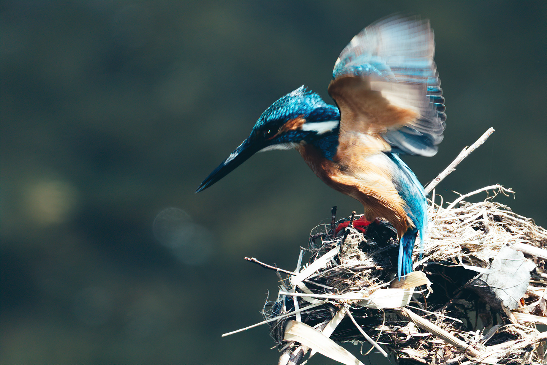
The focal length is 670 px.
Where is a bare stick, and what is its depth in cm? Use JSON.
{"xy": [273, 319], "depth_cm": 31.8}
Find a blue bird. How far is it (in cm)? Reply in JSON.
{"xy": [364, 127], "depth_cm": 33.4}
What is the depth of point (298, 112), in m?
0.330
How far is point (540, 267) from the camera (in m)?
0.350
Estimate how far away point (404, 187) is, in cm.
34.3
